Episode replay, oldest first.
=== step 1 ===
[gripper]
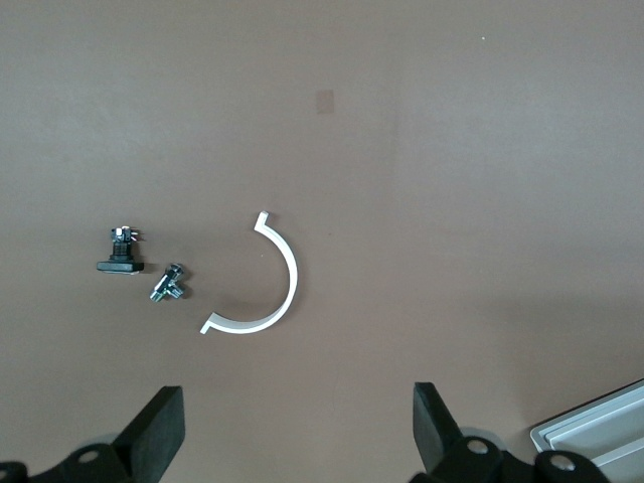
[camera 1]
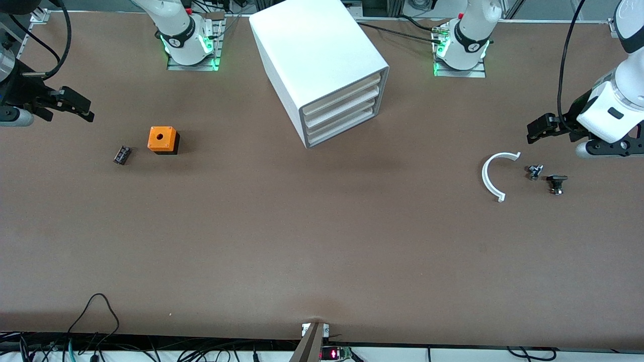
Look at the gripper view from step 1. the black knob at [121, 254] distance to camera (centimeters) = 53.2
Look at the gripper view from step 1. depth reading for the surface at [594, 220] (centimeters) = 52.8
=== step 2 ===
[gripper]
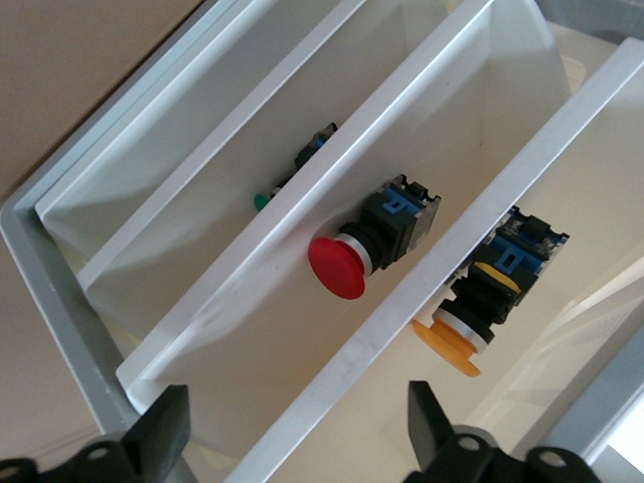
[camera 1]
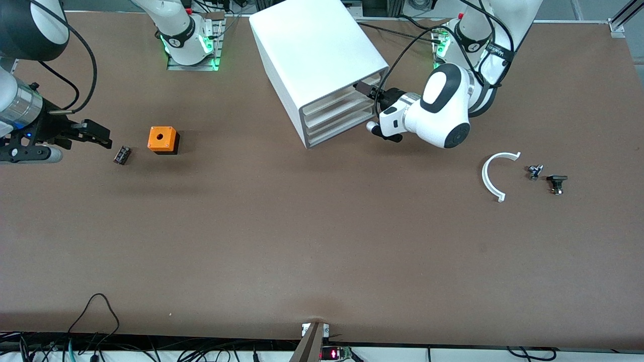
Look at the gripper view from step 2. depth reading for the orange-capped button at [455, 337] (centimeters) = 18.7
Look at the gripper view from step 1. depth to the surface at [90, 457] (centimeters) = 10.2
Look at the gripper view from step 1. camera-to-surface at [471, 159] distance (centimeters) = 51.7
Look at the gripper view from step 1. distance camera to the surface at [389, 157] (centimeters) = 51.9
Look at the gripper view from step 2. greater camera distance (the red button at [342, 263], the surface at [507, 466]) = red button at [342, 263]
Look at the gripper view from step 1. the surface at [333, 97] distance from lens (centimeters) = 50.7
